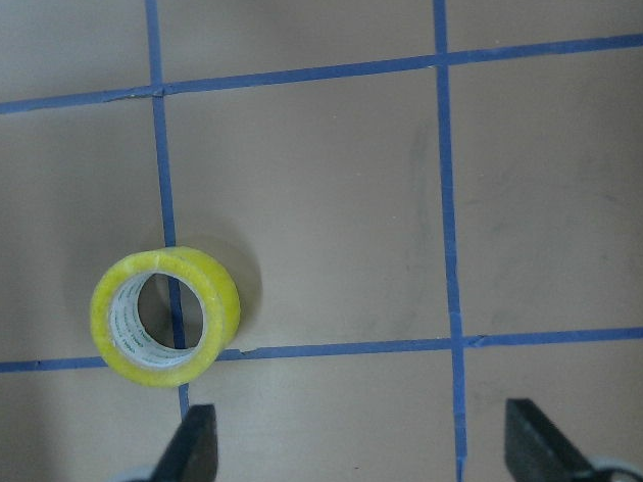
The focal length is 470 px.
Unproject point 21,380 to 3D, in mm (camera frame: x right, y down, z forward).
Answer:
(-282, 131, 443)

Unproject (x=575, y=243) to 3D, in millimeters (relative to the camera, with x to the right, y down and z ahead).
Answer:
(208, 2, 388)

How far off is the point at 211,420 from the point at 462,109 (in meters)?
0.329

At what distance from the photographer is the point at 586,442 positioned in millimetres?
401

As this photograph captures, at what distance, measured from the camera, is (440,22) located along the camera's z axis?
38.2 centimetres

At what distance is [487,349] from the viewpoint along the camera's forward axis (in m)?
0.401

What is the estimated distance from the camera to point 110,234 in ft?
1.388

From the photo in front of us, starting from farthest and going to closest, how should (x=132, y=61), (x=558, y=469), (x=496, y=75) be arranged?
(x=132, y=61) → (x=496, y=75) → (x=558, y=469)

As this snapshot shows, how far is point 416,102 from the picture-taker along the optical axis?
1.278 ft

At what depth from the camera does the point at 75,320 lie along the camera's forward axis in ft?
1.422

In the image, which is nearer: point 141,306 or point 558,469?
point 558,469

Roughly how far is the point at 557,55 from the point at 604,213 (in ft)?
0.435

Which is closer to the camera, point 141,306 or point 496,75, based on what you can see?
point 496,75

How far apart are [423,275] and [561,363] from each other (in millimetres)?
138

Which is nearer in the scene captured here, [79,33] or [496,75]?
[496,75]

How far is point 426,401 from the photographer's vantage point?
41.0cm

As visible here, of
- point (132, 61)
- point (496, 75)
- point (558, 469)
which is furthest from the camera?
point (132, 61)

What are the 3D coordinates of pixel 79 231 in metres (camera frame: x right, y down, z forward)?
(-0.218, -0.009, 0.425)

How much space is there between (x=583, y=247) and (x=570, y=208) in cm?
3.4

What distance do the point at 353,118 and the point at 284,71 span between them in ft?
0.231

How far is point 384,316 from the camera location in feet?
1.335

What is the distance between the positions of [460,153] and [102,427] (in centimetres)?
40.5

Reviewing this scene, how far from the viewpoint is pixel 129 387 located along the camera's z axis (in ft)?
1.426
